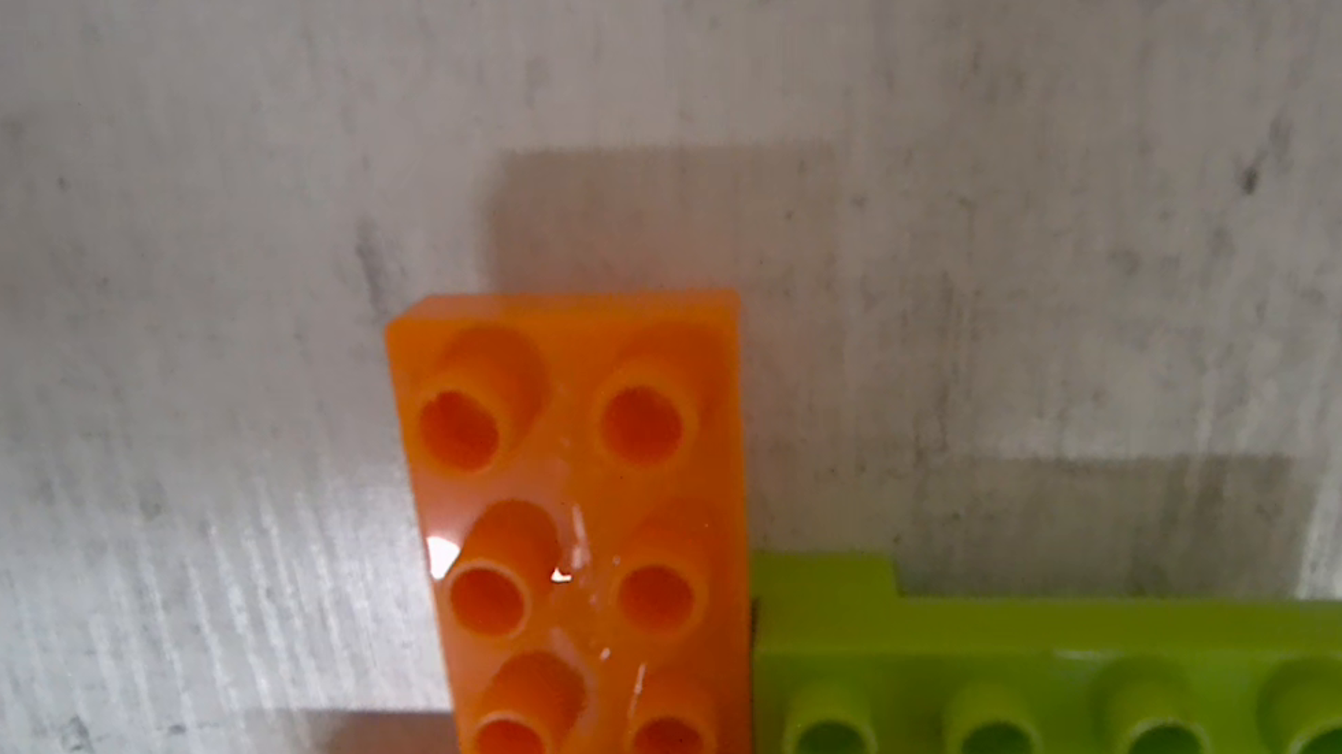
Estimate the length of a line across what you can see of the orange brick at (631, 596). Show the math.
Physical size: about 3.0 cm
Edge pixels: (437, 605), (747, 591)
Size in pixels = sqrt((747 - 437)^2 + (605 - 591)^2) = 310 px
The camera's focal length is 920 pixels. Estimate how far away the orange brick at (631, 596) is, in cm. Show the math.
Depth = focal length * physical size / size in pixels = 920 * 3.0 / 310 = 8.9 cm
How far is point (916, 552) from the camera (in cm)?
11.3
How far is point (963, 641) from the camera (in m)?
0.094
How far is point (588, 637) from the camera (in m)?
0.094
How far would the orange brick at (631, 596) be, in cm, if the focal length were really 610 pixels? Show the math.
Depth = focal length * physical size / size in pixels = 610 * 3.0 / 310 = 5.9 cm
